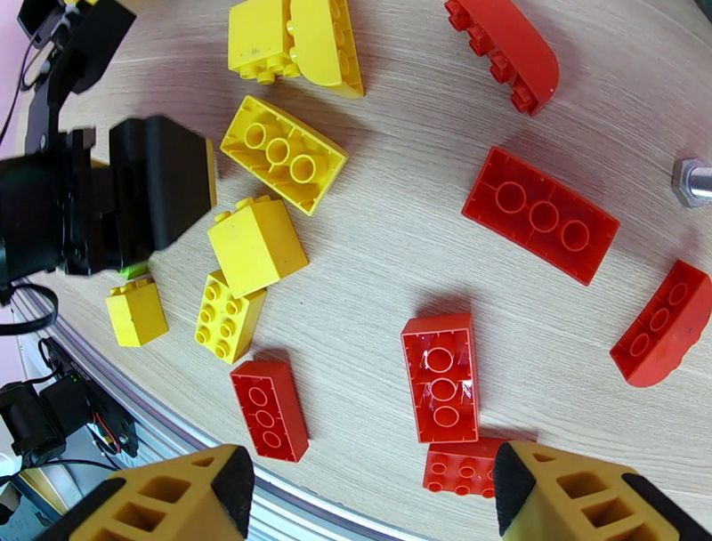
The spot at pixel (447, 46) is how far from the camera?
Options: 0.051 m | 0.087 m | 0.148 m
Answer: 0.148 m
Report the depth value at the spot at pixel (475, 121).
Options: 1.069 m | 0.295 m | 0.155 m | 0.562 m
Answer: 0.155 m
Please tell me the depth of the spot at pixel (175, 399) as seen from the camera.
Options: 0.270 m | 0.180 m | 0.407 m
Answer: 0.270 m
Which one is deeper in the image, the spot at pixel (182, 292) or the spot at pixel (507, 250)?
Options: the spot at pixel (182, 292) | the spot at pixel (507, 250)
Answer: the spot at pixel (182, 292)
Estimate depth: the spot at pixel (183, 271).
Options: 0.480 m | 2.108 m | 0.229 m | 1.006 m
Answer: 0.229 m
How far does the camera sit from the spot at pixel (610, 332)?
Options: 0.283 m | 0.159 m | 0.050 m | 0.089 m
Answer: 0.159 m
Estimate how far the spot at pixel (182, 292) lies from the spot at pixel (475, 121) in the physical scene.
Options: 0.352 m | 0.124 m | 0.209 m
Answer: 0.209 m
